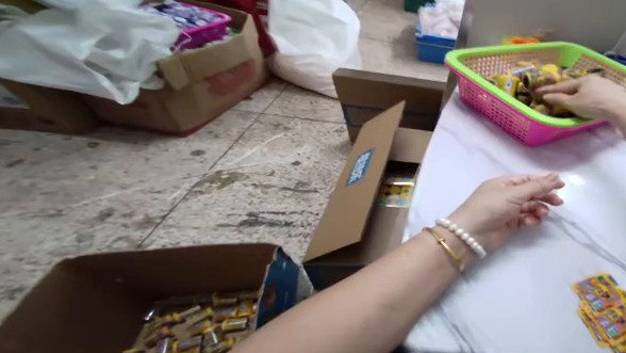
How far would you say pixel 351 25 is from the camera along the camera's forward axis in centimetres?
162.0

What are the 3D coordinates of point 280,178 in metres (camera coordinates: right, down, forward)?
(-0.098, 0.006, 1.391)

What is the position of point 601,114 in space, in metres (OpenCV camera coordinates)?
(0.300, -0.091, 0.296)

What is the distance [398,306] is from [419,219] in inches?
5.04

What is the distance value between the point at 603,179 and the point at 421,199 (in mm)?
286

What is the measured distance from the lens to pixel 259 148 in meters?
1.516

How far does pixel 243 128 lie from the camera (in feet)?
5.343

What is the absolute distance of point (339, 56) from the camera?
5.189ft

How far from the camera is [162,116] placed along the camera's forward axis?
5.129 feet

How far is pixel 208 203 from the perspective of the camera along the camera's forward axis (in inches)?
54.71

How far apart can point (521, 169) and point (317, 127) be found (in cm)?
120.0

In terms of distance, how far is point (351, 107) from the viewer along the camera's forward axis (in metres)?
1.138

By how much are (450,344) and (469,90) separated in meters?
0.431

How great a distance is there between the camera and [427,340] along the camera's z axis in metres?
0.295

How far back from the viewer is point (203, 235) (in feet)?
4.325

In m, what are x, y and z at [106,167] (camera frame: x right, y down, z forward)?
(-0.605, -0.051, 1.599)

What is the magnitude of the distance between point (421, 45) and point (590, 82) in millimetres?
1630
